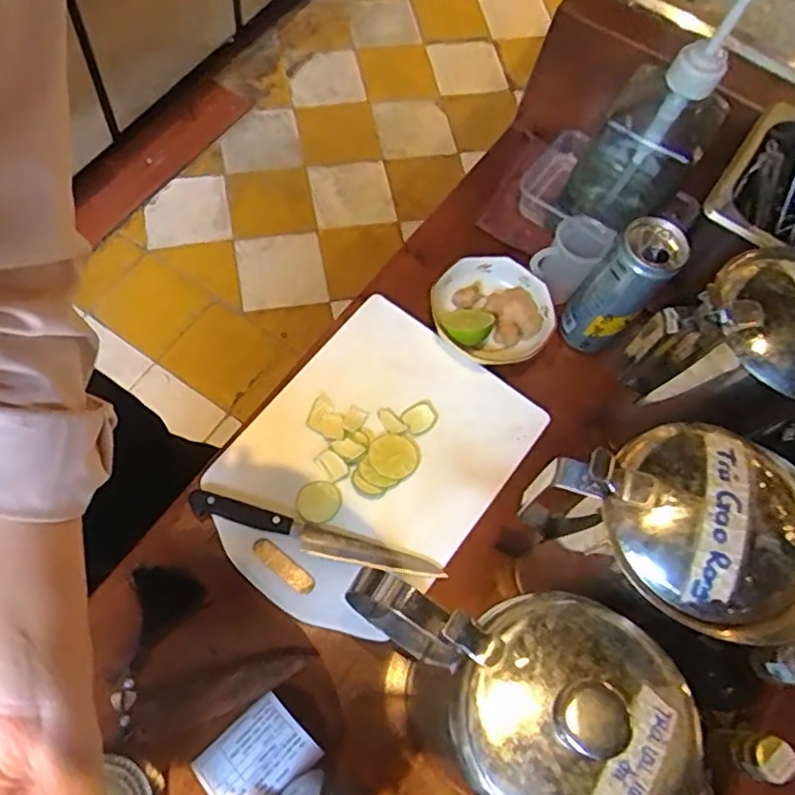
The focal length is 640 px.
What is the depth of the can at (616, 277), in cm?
59.6
